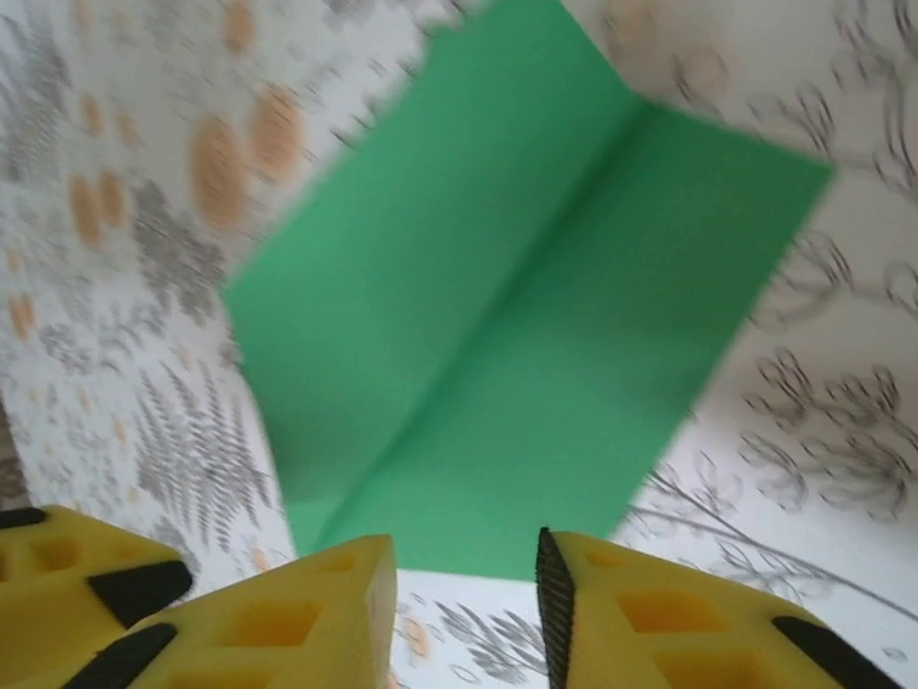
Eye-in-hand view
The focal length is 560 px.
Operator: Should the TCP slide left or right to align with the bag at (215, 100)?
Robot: I don't see any bag in this image.
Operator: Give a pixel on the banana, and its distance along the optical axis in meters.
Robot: This image doesn't seem to have a banana in it.
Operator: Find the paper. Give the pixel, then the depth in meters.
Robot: (517, 330), 0.134 meters
